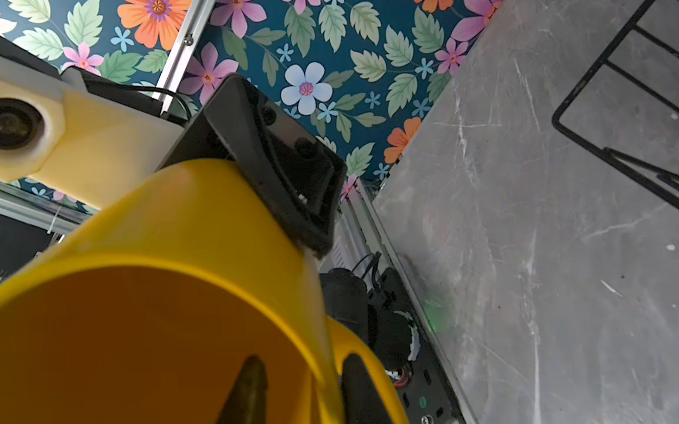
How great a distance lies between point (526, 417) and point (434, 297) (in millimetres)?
154

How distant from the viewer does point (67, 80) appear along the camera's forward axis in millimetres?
159

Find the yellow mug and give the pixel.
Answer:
(136, 296)

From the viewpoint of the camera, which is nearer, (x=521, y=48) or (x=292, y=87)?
(x=521, y=48)

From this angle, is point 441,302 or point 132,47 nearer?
point 441,302

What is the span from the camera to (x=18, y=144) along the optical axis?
139 millimetres

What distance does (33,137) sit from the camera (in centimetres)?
14.3

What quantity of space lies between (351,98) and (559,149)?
35.0cm

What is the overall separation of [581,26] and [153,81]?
0.591m

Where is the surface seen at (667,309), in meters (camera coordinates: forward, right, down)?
(0.327, 0.236, 0.063)

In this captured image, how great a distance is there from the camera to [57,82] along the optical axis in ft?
0.479

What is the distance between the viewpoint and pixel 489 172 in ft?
1.654

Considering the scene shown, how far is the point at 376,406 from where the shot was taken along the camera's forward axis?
0.084 meters

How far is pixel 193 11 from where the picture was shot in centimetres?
52.2

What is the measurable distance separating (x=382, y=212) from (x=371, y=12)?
307 mm

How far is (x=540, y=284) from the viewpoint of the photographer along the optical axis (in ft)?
1.358

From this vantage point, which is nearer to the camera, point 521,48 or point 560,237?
point 560,237

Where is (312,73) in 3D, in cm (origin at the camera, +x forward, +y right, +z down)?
(64.7, -4.5, -22.3)
